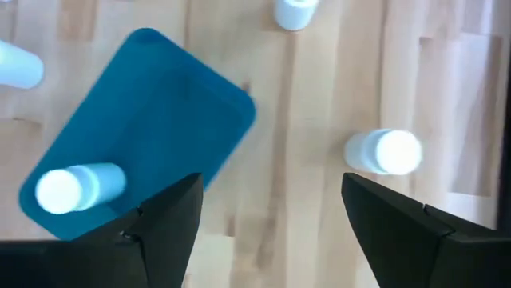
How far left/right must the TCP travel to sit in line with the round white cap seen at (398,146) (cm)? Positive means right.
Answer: 10.0
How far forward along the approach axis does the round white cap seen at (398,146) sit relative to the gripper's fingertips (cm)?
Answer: 9.0
